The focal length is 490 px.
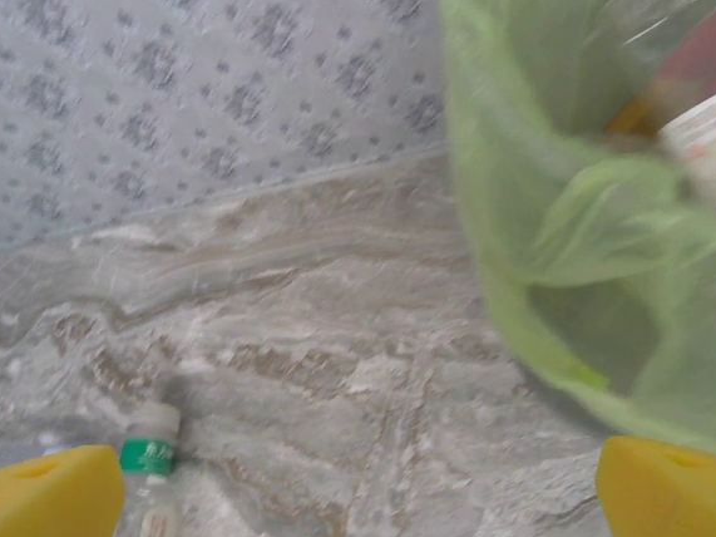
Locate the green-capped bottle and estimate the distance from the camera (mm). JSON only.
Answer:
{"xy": [146, 481], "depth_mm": 374}

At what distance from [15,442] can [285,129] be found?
0.410 meters

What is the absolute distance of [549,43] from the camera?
0.301 m

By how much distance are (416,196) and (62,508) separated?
0.459 meters

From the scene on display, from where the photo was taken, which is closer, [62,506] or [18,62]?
[62,506]

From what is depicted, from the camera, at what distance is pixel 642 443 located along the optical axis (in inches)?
3.31

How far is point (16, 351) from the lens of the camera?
0.524 meters

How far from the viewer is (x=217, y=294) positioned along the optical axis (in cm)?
50.1

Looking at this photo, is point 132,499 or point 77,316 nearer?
point 132,499

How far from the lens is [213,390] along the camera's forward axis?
0.445 meters

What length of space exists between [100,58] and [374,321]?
1.115ft

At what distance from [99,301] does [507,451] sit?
0.443m

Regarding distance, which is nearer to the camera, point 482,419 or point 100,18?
point 482,419

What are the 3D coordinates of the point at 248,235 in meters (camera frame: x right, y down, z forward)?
(-0.119, -0.036, 0.534)

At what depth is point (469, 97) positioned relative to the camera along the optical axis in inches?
6.61

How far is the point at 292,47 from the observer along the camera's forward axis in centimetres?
44.2

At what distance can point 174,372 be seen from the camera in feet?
1.525

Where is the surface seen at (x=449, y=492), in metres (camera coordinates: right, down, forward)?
(0.068, 0.166, 0.357)

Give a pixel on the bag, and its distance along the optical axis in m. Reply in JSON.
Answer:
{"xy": [553, 228], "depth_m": 0.143}
